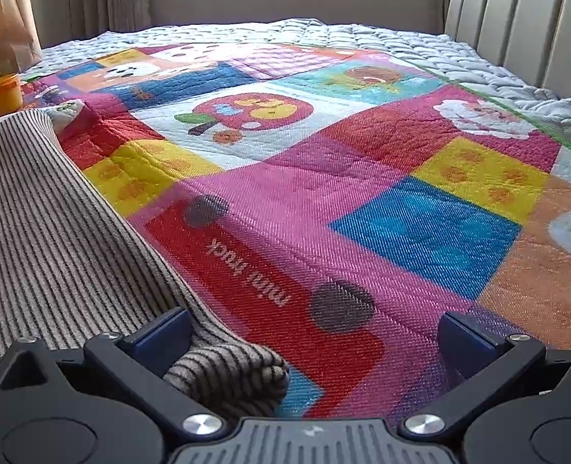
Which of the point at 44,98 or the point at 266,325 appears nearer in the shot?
the point at 266,325

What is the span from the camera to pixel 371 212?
0.771 ft

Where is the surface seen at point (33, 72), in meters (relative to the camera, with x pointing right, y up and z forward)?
(-0.691, 0.421, 0.784)

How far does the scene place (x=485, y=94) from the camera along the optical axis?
46.9cm

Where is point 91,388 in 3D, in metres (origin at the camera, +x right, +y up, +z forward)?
(-0.047, -0.038, 0.077)

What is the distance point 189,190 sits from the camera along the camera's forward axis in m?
0.24

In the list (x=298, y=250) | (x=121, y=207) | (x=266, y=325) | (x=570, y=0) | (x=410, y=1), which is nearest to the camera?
(x=266, y=325)

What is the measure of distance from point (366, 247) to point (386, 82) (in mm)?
379

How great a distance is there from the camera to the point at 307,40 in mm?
800

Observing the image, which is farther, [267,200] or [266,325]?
[267,200]

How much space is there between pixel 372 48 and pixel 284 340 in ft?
2.55

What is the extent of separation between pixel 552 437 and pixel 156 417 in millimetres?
69

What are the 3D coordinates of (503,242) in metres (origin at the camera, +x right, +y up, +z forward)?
(0.134, -0.007, 0.206)

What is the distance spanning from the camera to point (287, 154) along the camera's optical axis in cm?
30.4

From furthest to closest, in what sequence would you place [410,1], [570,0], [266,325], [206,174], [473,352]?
[410,1], [570,0], [206,174], [266,325], [473,352]

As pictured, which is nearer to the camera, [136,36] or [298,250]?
[298,250]

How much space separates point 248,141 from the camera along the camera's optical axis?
1.066 ft

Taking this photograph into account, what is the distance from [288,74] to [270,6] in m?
1.67

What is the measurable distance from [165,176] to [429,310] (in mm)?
190

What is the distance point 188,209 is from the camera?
0.729 ft

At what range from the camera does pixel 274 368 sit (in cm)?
11.8

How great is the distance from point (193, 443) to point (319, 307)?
0.371ft

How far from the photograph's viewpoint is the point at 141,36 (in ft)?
3.40
